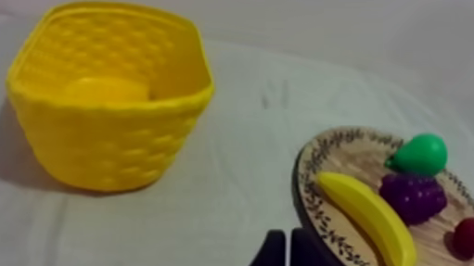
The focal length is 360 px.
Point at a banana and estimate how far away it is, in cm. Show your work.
Pixel: (349, 193)
Opposite edges: (363, 229), (392, 207)
Apparent size = √((392 - 363)² + (229 - 207)²) = 36 px
True size ≈ 4.1 cm
Distance = focal length · true size / apparent size = 360 · 4.1 / 36 = 41.0 cm
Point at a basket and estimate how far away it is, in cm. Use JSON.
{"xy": [111, 86], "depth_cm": 44.0}
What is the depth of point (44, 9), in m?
0.519
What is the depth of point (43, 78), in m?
0.332
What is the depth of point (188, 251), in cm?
31.3
